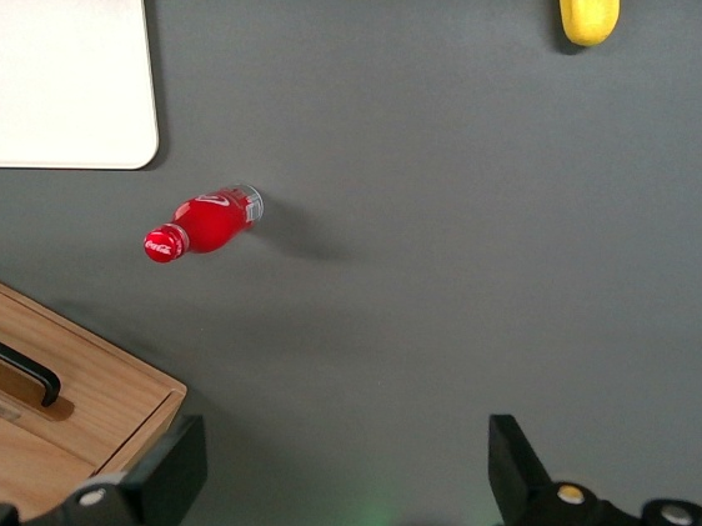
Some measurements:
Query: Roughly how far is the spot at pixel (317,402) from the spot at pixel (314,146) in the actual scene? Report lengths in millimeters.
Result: 315 millimeters.
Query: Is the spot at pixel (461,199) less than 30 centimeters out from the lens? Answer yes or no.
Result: No.
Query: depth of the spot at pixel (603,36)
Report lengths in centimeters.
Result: 42.6 centimeters.
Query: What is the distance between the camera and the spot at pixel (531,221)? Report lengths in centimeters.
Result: 51.9 centimeters.
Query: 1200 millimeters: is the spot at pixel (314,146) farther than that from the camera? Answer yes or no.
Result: No.
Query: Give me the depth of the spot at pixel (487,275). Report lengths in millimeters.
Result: 541 millimeters.
